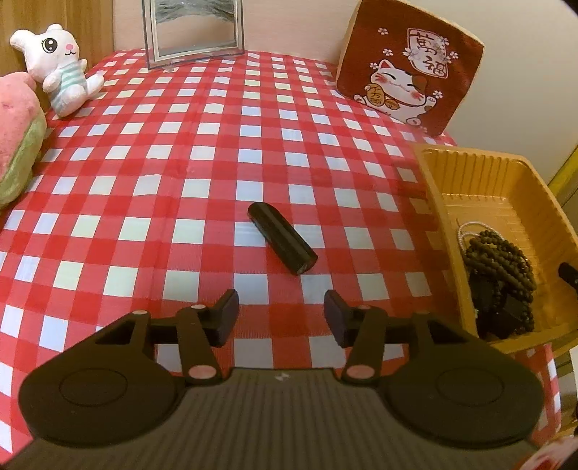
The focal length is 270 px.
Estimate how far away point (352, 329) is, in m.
0.09
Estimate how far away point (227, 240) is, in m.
0.23
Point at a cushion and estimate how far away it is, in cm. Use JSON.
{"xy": [410, 67], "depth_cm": 36.1}
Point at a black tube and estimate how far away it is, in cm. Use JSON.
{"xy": [283, 243], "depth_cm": 21.7}
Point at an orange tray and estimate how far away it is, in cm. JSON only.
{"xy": [434, 188], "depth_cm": 24.6}
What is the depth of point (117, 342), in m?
0.07
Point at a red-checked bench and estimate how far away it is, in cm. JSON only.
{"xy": [145, 174], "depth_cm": 25.5}
